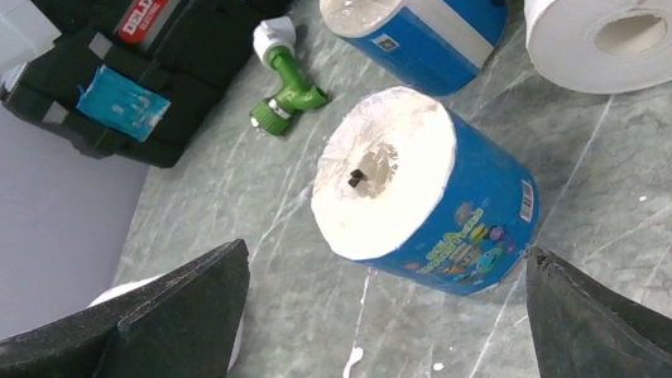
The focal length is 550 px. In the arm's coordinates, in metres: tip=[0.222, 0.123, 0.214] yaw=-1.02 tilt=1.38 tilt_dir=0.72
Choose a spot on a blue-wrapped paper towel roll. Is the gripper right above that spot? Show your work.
Blue-wrapped paper towel roll: at (426, 207)
Spot straight below the gripper: (650, 350)
Gap right in the picture ≈ -0.068 m
Gap up in the picture ≈ 0.067 m
Picture right, in the arm's axes = (cos(yaw), sin(yaw)) = (cos(-1.02), sin(-1.02)) = (0.523, -0.852)
Picture up, in the arm's axes = (-sin(yaw), cos(yaw)) = (0.852, 0.523)
Move = gap right × picture right + gap up × picture up = -0.068 × (0.523, -0.852) + 0.067 × (0.852, 0.523) = (0.022, 0.093) m
Goal = tip + move = (0.222, 0.123) + (0.022, 0.093) = (0.244, 0.216) m
Distance to move = √(0.022² + 0.093²) = 0.096 m
Lined up (within 0.02 m)? 0.096 ≥ 0.02, so no
